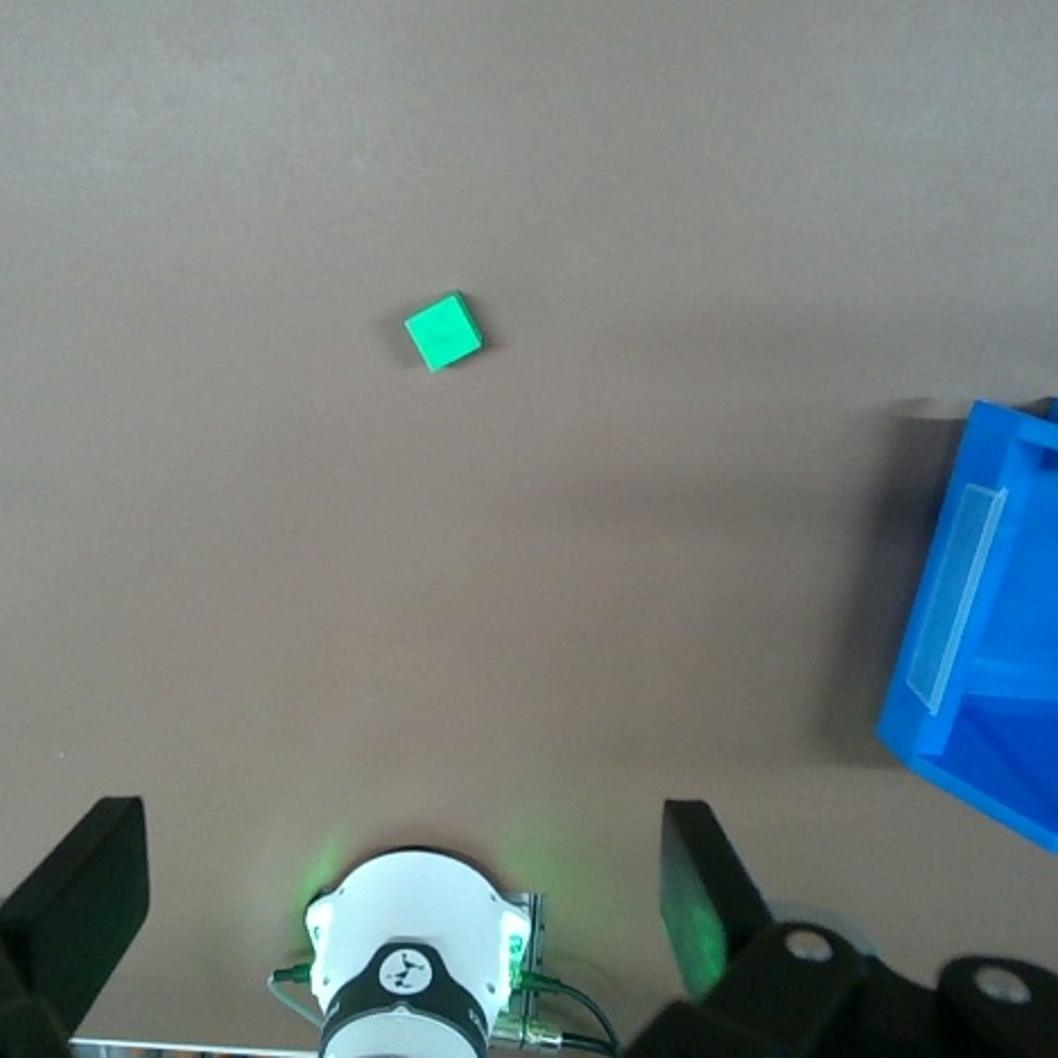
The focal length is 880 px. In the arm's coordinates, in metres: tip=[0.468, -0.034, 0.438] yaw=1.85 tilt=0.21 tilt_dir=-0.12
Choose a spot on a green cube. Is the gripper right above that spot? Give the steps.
Green cube: pixel (441, 331)
Spot straight below the gripper: (496, 441)
Offset right in the image ~ -0.031 m
Offset up in the image ~ 0.072 m
Image right, in the arm's axes = (cos(yaw), sin(yaw)) = (cos(1.85), sin(1.85)) = (-0.276, 0.961)
Image up, in the arm's axes = (-sin(yaw), cos(yaw)) = (-0.961, -0.276)
Move = offset right * image right + offset up * image up = -0.031 * (-0.276, 0.961) + 0.072 * (-0.961, -0.276) = (-0.061, -0.050) m
Goal = tip + move = (0.468, -0.034) + (-0.061, -0.050) = (0.407, -0.084) m
Length of the move = sqrt((-0.061)**2 + (-0.050)**2) = 0.079 m
Lined up (within 0.02 m)? 0.079 >= 0.02, so no
